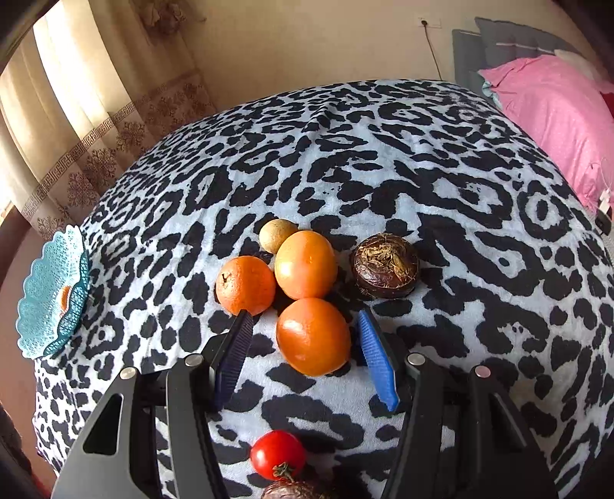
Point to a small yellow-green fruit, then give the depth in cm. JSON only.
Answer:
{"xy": [277, 235], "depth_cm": 16.1}

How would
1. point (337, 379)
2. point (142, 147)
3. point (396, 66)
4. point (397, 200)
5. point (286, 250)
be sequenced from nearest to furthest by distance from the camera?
point (337, 379) → point (286, 250) → point (397, 200) → point (142, 147) → point (396, 66)

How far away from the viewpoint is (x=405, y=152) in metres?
0.203

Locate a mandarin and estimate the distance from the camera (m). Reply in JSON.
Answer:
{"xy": [246, 285], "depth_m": 0.133}

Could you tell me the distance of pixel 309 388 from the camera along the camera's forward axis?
117 millimetres

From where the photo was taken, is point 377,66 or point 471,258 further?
point 377,66

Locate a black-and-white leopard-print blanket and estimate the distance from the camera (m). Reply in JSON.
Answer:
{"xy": [384, 161], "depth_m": 0.202}

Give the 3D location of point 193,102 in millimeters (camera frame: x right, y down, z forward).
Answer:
(-739, -999, 1202)

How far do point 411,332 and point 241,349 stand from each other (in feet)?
0.299

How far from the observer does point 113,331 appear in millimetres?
171

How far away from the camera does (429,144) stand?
7.92 inches

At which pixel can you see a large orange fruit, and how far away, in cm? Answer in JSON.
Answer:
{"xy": [306, 264], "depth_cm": 12.8}

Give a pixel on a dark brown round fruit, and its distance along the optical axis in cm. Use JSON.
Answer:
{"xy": [386, 270], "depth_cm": 12.4}

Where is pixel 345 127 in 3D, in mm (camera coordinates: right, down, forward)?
(48, -152, 254)

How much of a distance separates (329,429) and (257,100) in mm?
512

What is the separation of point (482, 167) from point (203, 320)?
0.281m

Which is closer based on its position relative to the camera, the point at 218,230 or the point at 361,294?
the point at 361,294

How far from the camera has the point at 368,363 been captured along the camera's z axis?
9.8 cm

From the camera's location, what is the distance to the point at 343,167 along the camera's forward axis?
209 mm

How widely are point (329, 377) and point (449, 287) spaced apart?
0.090 meters

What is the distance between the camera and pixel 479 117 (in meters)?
0.218

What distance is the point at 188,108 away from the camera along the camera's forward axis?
1.149 metres
